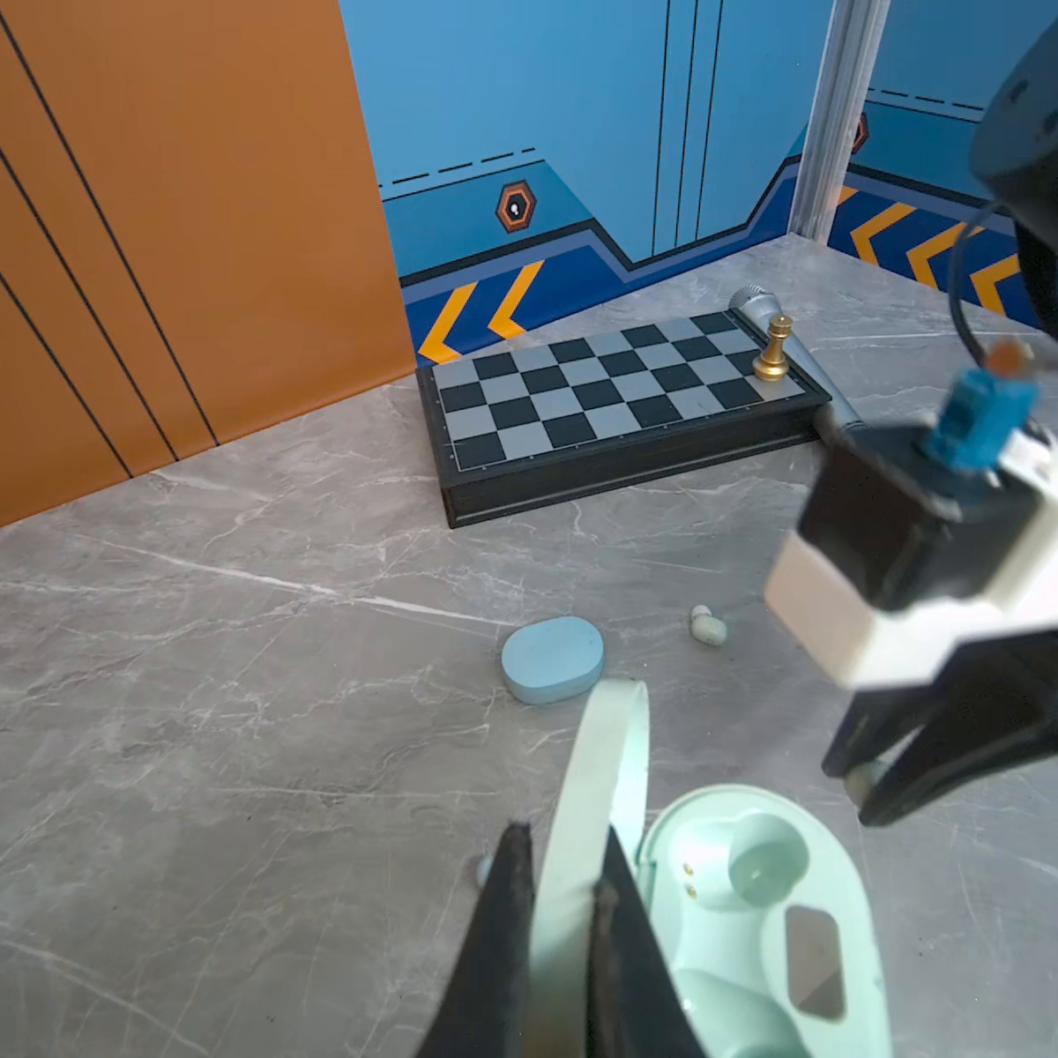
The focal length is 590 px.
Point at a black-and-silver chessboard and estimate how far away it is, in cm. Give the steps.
Pixel: (565, 420)
Edge pixels: (434, 448), (753, 372)
Size in pixels = √((753 − 434)² + (448 − 372)²) = 328 px
Physical size ≈ 27.3 cm
Depth = focal length × physical size / size in pixels = 590 × 27.3 / 328 = 49.1 cm
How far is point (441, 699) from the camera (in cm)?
35.0
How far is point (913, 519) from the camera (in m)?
0.108
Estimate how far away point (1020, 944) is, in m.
0.260
